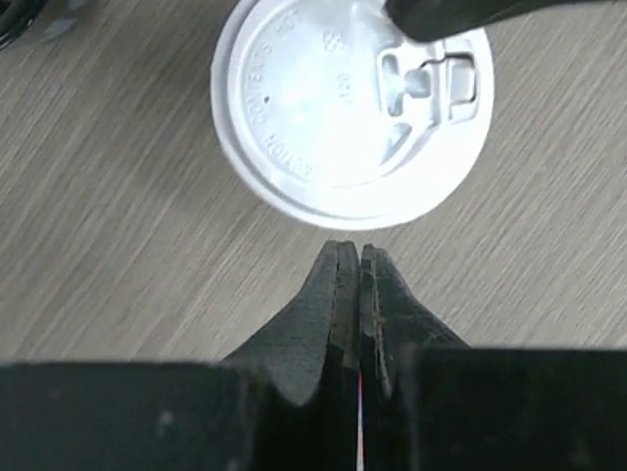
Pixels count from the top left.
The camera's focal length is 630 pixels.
So how far away from us is the point at (166,66) in this picture? Use a full sentence.
The distance between the lens and the point at (166,66) is 28.0 centimetres.
How much extra depth does the point at (495,341) have over the point at (427,323)? Use a full sentence.
The range offset of the point at (495,341) beyond the point at (427,323) is 22.5 centimetres.
Please estimate how far the point at (116,140) lies from the point at (495,341). Use a full sentence.
As the crow flies, the point at (116,140) to the point at (495,341) is 20.9 centimetres.
what is distance between the point at (288,354) and the point at (24,239)
Use a full sentence.
Measured point to point, the point at (288,354) and the point at (24,239) are 24.6 centimetres apart.
depth of the point at (116,140)
Use a full sentence.
The distance between the camera and the point at (116,140) comes out to 28.7 centimetres.
The point at (288,354) or the point at (24,239), which one's closer? Use a full sentence.
The point at (24,239) and the point at (288,354) differ in depth, and the closer of them is the point at (288,354).
How far into the scene is the point at (202,59), counting from the camera? Use a full sentence.
Seen from the camera, the point at (202,59) lies at a depth of 28.0 centimetres.
